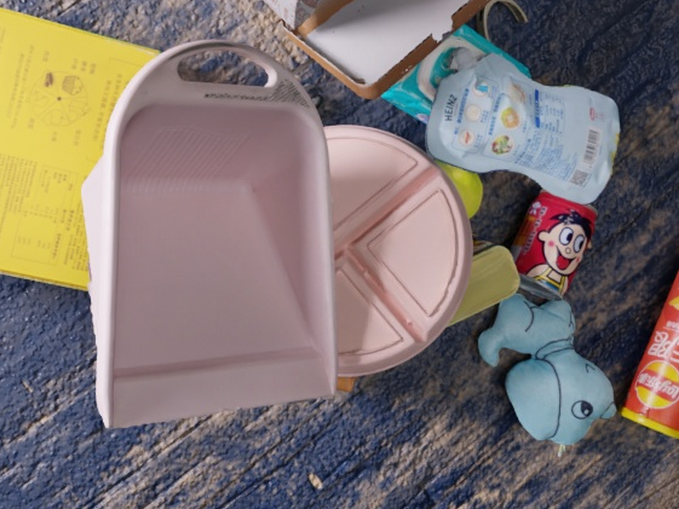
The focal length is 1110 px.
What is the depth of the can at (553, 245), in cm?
107.4
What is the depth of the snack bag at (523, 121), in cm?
101.4
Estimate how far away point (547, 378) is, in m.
1.083
